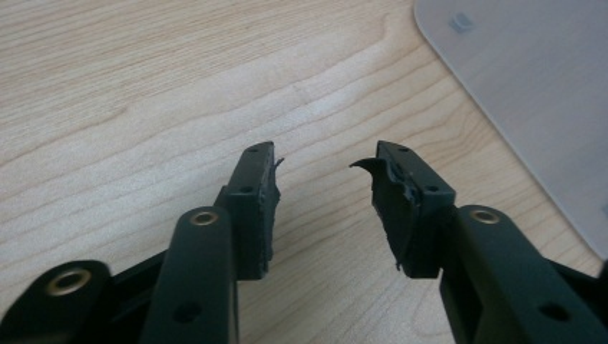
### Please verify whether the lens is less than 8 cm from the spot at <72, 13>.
no

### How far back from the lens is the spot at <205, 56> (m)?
0.140

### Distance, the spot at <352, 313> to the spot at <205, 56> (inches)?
4.9

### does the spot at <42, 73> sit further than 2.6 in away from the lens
yes

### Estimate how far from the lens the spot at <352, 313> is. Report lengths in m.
0.113

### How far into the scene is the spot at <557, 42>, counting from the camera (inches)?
6.5

